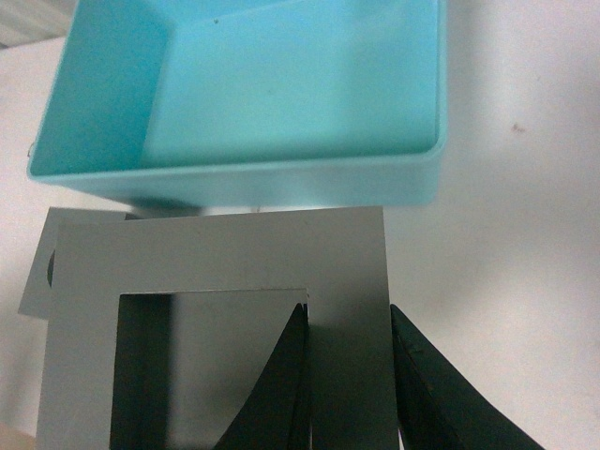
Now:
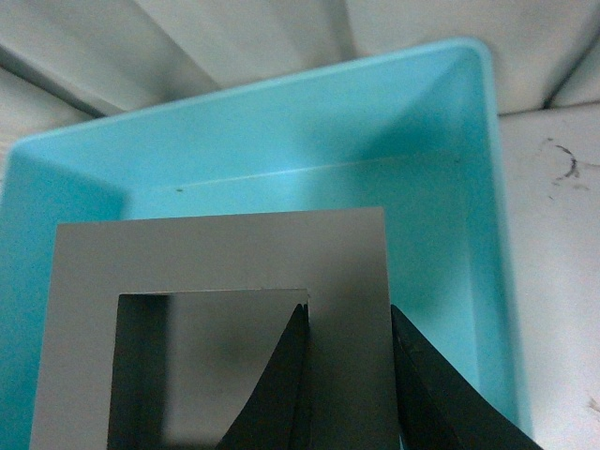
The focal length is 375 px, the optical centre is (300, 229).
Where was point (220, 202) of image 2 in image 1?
[249, 29]
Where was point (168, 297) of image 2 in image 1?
on the gripper
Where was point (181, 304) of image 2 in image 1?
moved
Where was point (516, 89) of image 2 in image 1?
out of view
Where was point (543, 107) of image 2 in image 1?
out of view
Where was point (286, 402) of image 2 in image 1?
on the gripper
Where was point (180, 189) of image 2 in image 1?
[217, 21]
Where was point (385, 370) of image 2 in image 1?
on the gripper
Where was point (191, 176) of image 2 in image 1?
[228, 7]
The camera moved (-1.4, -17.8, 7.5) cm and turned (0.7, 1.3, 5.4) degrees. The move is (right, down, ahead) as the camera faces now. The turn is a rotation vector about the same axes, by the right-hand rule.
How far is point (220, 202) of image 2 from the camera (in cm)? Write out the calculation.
Same point in image 1: (249, 29)
Lens distortion: small
With the camera's turn undone = (249, 29) rotated by (-0.7, -1.3, -5.4) degrees = (222, 40)
Disparity in y = 40 - 202 = -162 px
Pixels from centre = 40 - 229 = -189 px
Depth = (focal length · move down - pixels from centre · move ahead) / disparity = (375 · (-17.8) - (-189) · 7.5) / (-162) = (-6675 - (-1417.5)) / (-162) = -5257.5 / (-162) = 32.5 cm
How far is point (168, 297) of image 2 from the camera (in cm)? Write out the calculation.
Same point in image 1: it moves with the camera, so can't triangulate
Depth ≈ 10.6 cm
